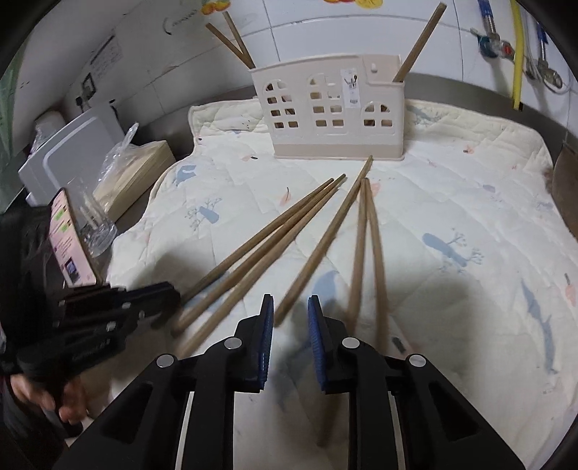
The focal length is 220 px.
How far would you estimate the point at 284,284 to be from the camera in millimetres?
170

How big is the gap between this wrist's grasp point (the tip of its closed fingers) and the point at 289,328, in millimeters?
25

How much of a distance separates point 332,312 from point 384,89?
0.795ft

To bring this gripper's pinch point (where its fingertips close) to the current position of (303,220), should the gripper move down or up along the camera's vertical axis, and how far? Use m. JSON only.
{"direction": "up", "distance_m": 0.061}

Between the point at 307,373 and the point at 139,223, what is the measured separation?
1.030 ft

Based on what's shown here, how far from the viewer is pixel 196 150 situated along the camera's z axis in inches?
16.20

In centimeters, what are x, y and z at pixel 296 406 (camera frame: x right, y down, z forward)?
(0.5, 9.5, 10.7)

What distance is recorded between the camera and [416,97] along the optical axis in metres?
0.259

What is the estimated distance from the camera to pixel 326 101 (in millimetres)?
225

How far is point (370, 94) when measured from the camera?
0.659ft

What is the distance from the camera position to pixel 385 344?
120 millimetres

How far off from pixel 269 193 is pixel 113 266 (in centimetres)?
23.7

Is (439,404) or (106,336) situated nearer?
(439,404)

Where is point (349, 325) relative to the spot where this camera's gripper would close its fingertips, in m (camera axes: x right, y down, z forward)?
(0.038, 0.015, 0.005)

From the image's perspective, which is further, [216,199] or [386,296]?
[216,199]

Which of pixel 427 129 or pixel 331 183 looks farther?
pixel 427 129

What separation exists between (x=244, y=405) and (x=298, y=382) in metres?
0.038

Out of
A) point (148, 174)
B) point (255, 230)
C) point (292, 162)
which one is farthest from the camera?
point (148, 174)

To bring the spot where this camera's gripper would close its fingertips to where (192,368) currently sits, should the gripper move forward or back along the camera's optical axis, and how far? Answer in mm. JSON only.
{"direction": "back", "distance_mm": 60}

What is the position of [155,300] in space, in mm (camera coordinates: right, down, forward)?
(-104, 43, 149)

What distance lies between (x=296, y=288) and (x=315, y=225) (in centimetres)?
6.9

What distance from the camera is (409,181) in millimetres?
222

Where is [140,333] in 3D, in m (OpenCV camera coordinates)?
(-0.136, 0.080, 0.160)

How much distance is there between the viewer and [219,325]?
156 millimetres

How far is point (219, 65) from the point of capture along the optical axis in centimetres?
32.3

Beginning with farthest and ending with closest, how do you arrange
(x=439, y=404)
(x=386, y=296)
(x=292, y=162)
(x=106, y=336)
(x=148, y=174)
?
1. (x=148, y=174)
2. (x=292, y=162)
3. (x=386, y=296)
4. (x=106, y=336)
5. (x=439, y=404)

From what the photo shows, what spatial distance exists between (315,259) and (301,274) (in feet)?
0.061
